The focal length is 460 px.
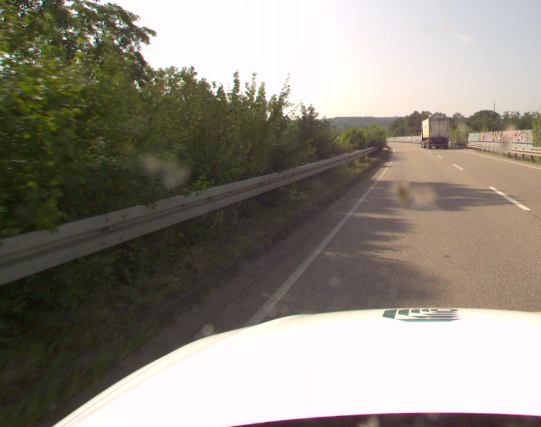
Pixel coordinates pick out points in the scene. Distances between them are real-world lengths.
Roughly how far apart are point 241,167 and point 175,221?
190cm

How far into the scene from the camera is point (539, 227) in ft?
22.5

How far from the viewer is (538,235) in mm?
6382

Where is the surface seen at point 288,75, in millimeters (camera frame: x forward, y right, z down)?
(9485, 361, -2775)

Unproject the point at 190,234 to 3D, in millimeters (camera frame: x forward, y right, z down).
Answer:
(6234, -876, 211)

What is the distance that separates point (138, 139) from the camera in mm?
4897

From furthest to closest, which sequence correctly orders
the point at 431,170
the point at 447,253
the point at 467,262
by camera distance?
the point at 431,170 > the point at 447,253 > the point at 467,262

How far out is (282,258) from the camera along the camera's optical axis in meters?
6.38

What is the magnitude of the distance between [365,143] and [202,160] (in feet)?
61.0

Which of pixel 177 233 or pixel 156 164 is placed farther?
pixel 177 233

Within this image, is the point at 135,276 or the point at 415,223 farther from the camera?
the point at 415,223

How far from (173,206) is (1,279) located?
6.59 ft

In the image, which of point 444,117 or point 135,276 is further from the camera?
point 444,117

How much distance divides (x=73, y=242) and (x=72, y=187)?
82cm

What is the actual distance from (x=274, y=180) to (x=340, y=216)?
4.85 feet

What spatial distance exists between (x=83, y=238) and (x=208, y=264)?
58.4 inches

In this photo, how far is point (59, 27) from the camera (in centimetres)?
2403

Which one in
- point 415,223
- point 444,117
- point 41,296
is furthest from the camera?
point 444,117

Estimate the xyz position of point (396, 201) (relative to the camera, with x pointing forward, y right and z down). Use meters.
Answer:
(10.84, 2.99, -0.21)

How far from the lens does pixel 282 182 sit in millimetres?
9371

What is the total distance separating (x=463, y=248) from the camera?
6026 millimetres

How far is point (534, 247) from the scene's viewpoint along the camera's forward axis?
18.5ft

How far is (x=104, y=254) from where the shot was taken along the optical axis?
4890mm
